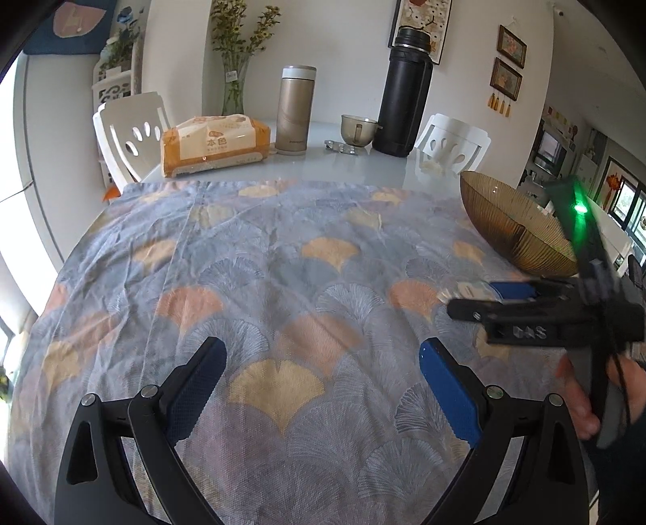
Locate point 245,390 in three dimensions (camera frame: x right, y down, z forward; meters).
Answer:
(-0.044, 0.071, 0.129)

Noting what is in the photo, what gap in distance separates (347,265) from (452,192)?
1.268ft

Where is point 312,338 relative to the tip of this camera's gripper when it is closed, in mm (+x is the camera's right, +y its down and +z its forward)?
(-5, 12, 35)

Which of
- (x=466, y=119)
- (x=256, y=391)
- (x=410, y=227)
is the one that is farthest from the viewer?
(x=466, y=119)

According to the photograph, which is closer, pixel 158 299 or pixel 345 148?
pixel 158 299

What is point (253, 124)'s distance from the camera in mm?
383

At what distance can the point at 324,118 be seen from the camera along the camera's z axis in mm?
921

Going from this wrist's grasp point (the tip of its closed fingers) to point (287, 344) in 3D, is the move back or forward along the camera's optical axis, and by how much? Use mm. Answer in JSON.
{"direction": "forward", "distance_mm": 28}

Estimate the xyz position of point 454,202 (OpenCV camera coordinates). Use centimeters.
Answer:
(25.7, -12.8, 41.2)

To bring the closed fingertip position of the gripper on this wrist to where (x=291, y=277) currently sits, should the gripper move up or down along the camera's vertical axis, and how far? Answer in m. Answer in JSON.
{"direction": "up", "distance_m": 0.028}

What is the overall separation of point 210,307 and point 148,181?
30.7 cm

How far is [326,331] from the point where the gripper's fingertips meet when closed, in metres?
0.042

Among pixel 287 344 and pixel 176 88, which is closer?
pixel 287 344

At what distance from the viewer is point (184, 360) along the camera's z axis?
0.440ft

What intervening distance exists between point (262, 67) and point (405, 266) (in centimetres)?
95.7

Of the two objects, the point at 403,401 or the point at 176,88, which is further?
the point at 176,88

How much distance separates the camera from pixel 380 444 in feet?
0.374

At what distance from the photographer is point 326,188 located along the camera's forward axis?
0.355 meters

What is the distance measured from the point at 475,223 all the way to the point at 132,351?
15.83 inches

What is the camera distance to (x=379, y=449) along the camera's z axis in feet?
0.365

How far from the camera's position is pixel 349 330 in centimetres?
17.4

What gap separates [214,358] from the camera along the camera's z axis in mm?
100

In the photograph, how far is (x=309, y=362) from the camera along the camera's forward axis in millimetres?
151

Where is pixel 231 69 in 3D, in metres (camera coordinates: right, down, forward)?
(-0.321, -0.723, 0.635)

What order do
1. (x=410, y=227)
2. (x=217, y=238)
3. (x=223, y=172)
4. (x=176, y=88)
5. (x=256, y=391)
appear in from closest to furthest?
(x=256, y=391)
(x=217, y=238)
(x=410, y=227)
(x=223, y=172)
(x=176, y=88)

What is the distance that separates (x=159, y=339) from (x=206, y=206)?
0.186 m

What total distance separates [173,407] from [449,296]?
235 millimetres
